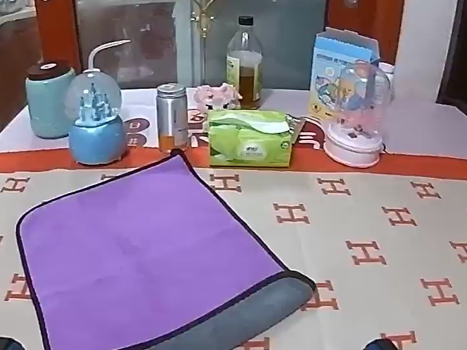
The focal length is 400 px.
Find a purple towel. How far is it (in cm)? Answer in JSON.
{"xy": [139, 264], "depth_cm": 48.4}
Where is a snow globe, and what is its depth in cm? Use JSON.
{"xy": [97, 126], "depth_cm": 62.2}
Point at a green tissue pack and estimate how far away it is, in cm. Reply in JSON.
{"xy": [249, 137], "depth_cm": 61.2}
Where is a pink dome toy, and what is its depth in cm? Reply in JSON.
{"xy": [356, 115], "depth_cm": 63.2}
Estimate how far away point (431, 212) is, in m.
0.557
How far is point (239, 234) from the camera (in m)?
0.523
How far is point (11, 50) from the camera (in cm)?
92.3
